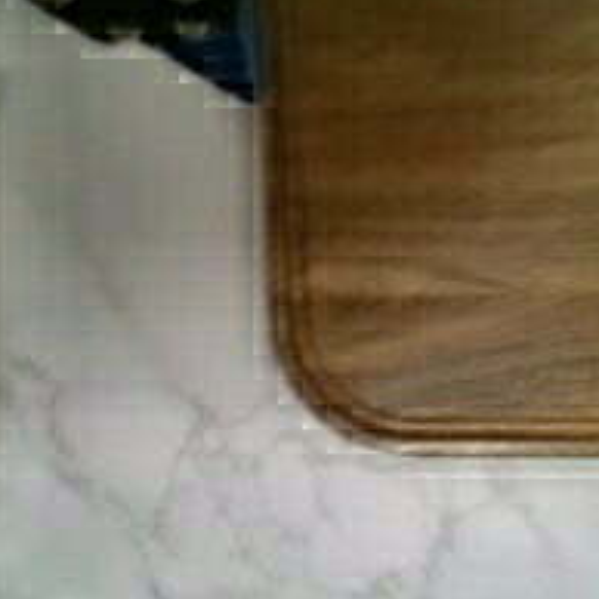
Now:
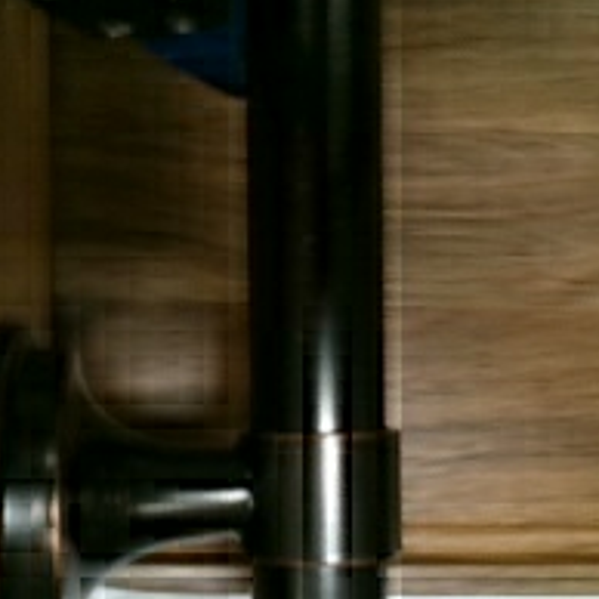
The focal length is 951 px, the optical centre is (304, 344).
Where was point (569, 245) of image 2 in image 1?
out of view
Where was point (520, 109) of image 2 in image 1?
out of view
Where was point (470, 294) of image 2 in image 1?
[594, 283]
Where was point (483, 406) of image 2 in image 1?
out of view
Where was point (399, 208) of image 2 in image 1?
[548, 236]
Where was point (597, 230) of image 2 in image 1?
out of view
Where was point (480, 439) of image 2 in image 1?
out of view
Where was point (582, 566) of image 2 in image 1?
out of view
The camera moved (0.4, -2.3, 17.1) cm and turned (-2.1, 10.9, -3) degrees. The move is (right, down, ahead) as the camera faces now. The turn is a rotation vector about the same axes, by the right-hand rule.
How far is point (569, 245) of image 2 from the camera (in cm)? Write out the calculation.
In image 1: out of view, so can't triangulate
Depth by eye ≈ 22.4 cm
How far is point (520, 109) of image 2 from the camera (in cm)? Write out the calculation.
In image 1: out of view, so can't triangulate
Depth by eye ≈ 22.2 cm
